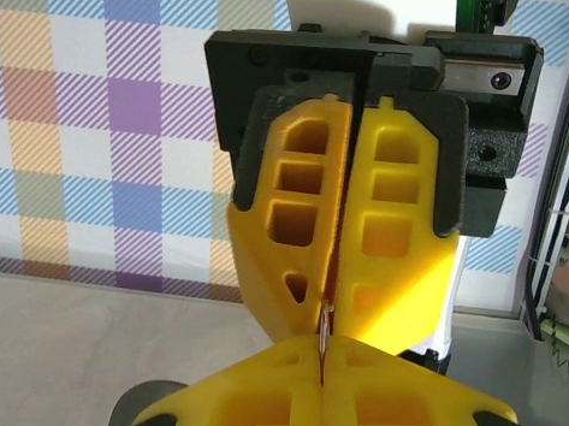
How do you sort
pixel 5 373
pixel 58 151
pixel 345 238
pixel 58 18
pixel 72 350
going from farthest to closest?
pixel 58 151 > pixel 58 18 > pixel 72 350 > pixel 5 373 > pixel 345 238

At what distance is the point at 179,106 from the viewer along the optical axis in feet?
2.523

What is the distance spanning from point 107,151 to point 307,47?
0.750 m

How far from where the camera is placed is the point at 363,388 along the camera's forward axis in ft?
0.236

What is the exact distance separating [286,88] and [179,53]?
668 millimetres

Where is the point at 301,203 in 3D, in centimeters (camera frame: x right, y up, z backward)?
(0.4, 0.2, -10.8)

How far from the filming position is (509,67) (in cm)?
13.3

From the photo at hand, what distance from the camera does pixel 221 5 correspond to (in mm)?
698

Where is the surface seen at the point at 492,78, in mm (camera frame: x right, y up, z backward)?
(63, 41, -137)

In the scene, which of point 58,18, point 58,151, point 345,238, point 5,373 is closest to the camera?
point 345,238

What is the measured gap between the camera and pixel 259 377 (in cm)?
7.5

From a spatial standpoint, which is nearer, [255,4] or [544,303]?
[255,4]

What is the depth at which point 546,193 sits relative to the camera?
72.5cm

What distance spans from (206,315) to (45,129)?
416 mm

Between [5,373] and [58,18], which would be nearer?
[5,373]

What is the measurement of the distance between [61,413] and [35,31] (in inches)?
22.16

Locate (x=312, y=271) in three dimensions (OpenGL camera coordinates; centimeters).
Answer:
(0.6, -1.2, -10.0)

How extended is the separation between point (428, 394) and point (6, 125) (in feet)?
2.999

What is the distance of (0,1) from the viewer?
74.1 centimetres

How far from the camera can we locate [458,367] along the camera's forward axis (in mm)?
685

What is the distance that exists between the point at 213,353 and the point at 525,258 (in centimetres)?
52.9

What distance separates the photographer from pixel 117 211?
85.5 centimetres

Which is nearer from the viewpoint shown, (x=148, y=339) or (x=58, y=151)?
(x=148, y=339)
